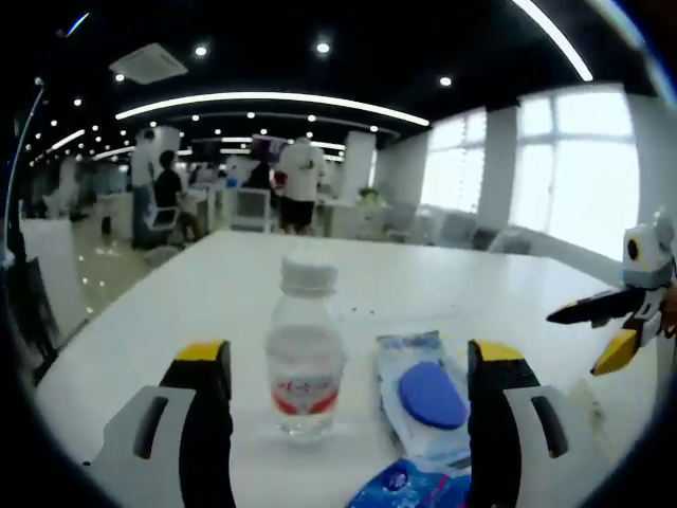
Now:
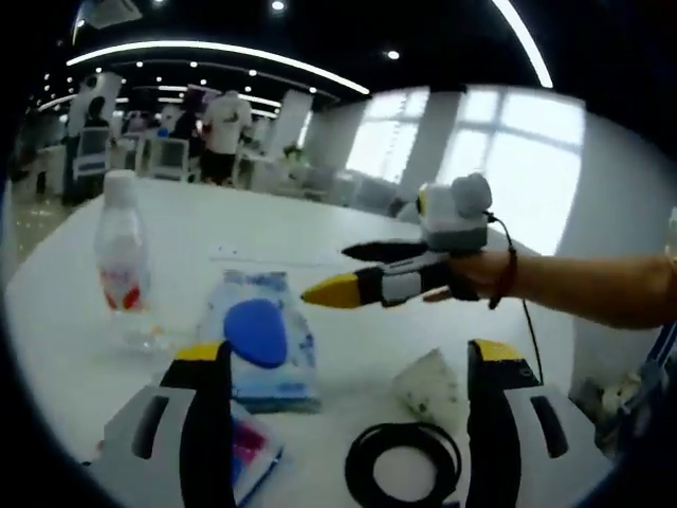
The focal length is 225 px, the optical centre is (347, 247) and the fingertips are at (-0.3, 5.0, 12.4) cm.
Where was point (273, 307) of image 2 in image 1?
[438, 368]
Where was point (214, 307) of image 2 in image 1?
[383, 378]
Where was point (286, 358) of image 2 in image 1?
[466, 417]
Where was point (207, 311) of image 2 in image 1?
[379, 385]
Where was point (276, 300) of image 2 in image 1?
[436, 360]
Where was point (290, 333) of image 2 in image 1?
[460, 391]
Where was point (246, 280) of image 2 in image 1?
[404, 344]
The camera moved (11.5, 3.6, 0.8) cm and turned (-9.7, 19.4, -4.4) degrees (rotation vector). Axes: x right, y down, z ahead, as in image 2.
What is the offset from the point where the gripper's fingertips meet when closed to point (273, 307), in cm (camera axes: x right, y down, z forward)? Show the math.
Same point in image 1: (438, 368)
Lens distortion: too large to triangulate
Depth ≈ 28.4 cm
Right of the camera ≈ -10.0 cm
Down from the camera ≈ 8.0 cm
Offset = (right, down, depth) - fingertips = (-10.0, 8.0, 28.4) - (-0.3, 5.0, 12.4) = (-9.7, 3.0, 16.0) cm
Between the fingers? no
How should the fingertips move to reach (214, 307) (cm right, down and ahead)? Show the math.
Same point in image 1: (383, 378)
Lens distortion: too large to triangulate
Depth ≈ 23.8 cm
Right of the camera ≈ -16.7 cm
Down from the camera ≈ 7.4 cm
Offset = (right, down, depth) - fingertips = (-16.7, 7.4, 23.8) - (-0.3, 5.0, 12.4) = (-16.4, 2.4, 11.4) cm
Between the fingers? no
